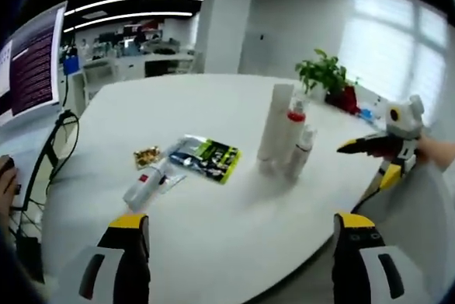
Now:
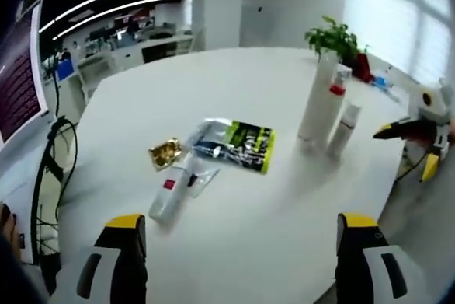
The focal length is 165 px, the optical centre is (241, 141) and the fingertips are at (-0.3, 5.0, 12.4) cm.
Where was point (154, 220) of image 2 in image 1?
[126, 203]
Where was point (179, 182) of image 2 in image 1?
[151, 178]
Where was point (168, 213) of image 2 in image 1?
[139, 200]
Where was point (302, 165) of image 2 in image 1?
[259, 181]
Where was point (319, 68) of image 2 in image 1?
[274, 97]
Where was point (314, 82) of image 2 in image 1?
[271, 109]
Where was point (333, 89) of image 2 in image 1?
[291, 116]
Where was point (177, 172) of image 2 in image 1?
[151, 171]
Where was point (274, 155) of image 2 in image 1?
[235, 170]
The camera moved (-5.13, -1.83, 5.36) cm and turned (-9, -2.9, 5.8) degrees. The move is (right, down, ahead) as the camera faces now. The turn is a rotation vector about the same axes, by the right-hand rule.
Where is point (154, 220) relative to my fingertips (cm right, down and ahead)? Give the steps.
Match in image 1: (126, 203)
Lens distortion: too large to triangulate
Depth by eye ≈ 17.3 cm
Right of the camera ≈ -11.2 cm
Down from the camera ≈ 10.1 cm
From the fingertips = (right, down, depth) - fingertips = (-11.2, 10.1, 17.3) - (-0.3, 5.0, 12.4) = (-10.9, 5.1, 4.9) cm
Between the fingers? no
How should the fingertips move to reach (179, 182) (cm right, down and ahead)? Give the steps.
Match in image 1: (151, 178)
Lens distortion: too large to triangulate
Depth by eye ≈ 21.1 cm
Right of the camera ≈ -8.6 cm
Down from the camera ≈ 5.6 cm
From the fingertips = (right, down, depth) - fingertips = (-8.6, 5.6, 21.1) - (-0.3, 5.0, 12.4) = (-8.3, 0.6, 8.7) cm
Between the fingers? no
